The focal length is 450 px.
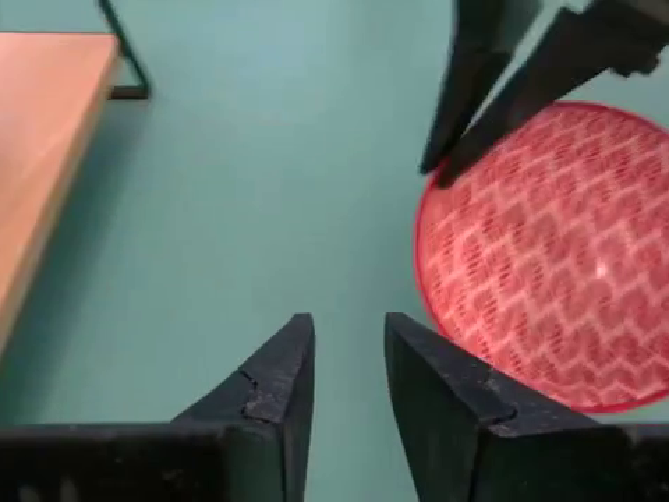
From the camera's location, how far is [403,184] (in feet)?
0.917

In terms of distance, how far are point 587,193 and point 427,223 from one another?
0.072 metres

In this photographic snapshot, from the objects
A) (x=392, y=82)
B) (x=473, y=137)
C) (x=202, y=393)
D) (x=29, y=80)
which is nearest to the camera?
(x=473, y=137)

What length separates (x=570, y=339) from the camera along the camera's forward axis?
18.8 cm

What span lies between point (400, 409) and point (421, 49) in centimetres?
31.2

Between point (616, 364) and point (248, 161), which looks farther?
point (248, 161)

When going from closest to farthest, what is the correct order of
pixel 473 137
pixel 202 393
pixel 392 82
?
pixel 473 137 → pixel 202 393 → pixel 392 82

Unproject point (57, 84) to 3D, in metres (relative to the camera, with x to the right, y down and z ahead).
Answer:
(-0.165, -0.099, 0.259)

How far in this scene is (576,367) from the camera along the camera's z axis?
7.16 inches

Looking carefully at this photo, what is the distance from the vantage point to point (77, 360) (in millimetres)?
223

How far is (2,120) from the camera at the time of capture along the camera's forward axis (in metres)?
0.242

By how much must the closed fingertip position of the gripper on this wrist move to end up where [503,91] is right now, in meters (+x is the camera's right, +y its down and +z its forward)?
(0.055, -0.076, 0.050)

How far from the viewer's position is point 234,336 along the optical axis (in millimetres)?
231

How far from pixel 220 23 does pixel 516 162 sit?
27.9cm

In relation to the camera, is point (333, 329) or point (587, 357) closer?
point (587, 357)

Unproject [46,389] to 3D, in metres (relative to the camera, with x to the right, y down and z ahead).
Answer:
(-0.144, 0.069, 0.215)

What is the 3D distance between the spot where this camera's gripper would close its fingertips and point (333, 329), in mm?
126

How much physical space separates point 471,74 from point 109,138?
246 millimetres

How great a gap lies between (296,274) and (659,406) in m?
0.185

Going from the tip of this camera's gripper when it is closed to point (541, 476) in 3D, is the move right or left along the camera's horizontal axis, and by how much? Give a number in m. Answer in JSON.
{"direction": "right", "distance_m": 0.018}

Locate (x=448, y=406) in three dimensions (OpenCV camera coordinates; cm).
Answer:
(1.7, 2.4, 7.1)

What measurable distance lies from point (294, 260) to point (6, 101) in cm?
19.2

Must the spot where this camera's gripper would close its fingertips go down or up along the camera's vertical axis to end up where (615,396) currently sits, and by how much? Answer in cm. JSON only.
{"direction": "down", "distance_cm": 3.4}

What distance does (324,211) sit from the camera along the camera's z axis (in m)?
0.270

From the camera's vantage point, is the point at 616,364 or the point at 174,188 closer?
the point at 616,364

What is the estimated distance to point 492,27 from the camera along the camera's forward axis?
0.153 m

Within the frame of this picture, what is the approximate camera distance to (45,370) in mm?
220
